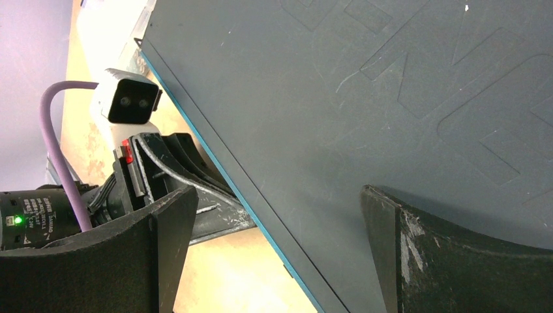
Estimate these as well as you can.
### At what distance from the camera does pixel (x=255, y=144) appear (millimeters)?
214

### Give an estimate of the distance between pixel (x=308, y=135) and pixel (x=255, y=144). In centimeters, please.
4.6

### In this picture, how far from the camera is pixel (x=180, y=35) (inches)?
10.7

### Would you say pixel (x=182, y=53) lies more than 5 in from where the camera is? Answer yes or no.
yes

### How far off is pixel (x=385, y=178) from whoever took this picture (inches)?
6.2

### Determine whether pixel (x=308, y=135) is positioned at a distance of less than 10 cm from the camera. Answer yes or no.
no

